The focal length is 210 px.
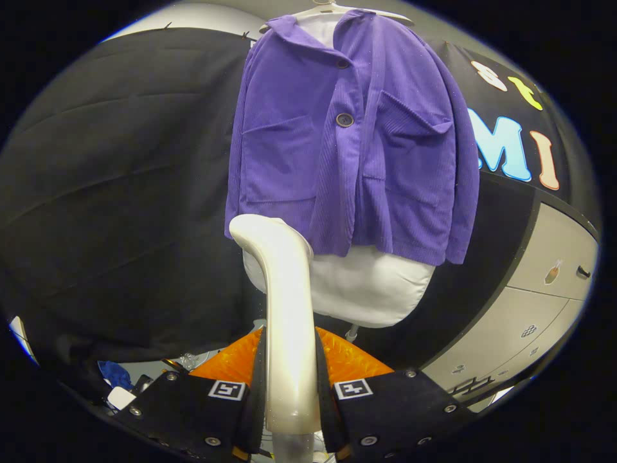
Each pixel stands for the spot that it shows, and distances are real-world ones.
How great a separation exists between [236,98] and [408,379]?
44.03 inches

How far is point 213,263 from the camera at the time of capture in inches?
36.40

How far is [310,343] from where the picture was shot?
10.5 centimetres

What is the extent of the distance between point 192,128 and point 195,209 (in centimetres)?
40.1

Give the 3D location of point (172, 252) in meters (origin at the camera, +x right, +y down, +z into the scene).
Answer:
(-0.573, 0.097, 0.756)

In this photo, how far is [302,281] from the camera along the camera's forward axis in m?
0.135

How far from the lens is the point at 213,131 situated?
73.9 cm

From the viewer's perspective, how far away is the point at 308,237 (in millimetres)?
293

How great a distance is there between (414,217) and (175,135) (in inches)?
33.35

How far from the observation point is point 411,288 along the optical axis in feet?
0.828

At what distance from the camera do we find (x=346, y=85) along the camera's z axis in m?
0.213

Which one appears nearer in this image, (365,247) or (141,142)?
(365,247)

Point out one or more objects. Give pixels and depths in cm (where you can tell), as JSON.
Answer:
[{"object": "plain white form", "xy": [373, 289], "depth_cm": 27.4}, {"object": "garment steamer", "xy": [286, 321], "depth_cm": 11.2}, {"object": "purple jacket", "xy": [353, 148], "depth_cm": 22.2}, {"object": "white hanger", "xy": [334, 9]}]

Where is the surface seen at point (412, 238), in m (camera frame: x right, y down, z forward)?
(0.129, 0.009, 0.238)

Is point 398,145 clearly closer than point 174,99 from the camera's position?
Yes

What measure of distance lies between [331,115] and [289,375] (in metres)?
0.295

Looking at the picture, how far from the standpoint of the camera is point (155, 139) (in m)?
0.555

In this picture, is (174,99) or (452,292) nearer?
(452,292)
